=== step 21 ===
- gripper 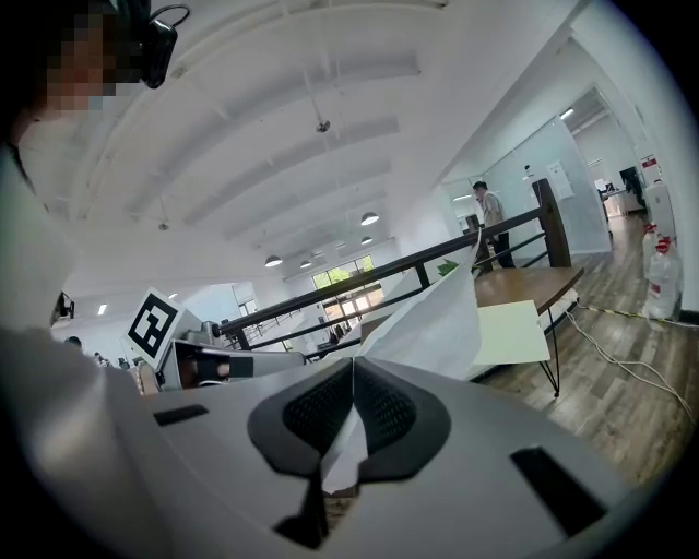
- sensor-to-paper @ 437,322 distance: 0.14 m
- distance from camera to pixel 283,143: 2.36 m
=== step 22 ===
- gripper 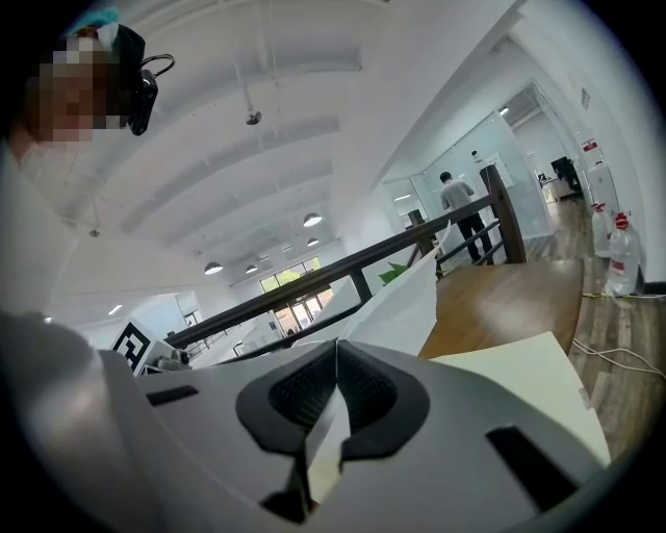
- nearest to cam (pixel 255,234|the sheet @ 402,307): the sheet @ 402,307
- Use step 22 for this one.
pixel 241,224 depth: 4.22 m
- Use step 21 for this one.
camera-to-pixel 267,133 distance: 2.03 m
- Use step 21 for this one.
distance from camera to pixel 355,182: 4.08 m
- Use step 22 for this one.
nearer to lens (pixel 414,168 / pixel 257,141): pixel 257,141
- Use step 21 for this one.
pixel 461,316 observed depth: 0.14 m
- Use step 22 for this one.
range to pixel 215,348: 3.78 m
